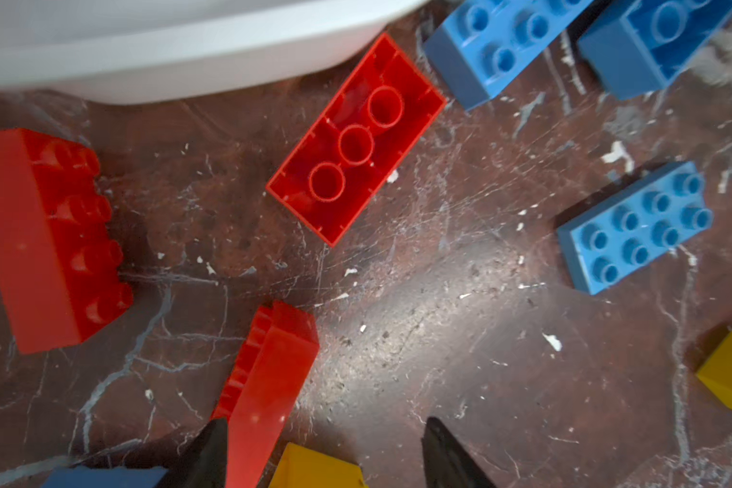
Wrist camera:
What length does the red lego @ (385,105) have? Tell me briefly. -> 6.4 centimetres or so.
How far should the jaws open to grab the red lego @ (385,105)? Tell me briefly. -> 3.2 centimetres or so.
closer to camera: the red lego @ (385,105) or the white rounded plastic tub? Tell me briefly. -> Pretty sure it's the white rounded plastic tub.
